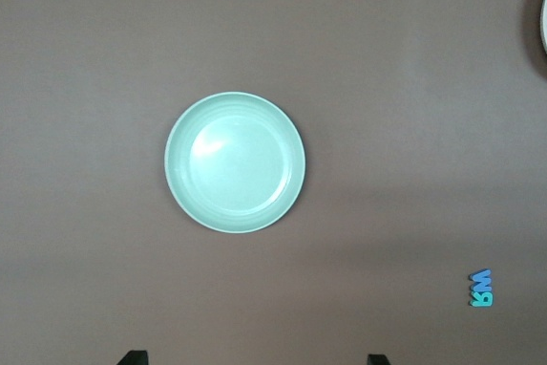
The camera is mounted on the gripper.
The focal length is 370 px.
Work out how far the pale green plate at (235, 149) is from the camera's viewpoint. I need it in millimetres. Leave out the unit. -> 546
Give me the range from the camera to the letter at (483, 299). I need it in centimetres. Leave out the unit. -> 62.3
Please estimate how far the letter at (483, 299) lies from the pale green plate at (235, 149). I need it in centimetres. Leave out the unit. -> 47.9
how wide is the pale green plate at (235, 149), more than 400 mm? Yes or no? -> No
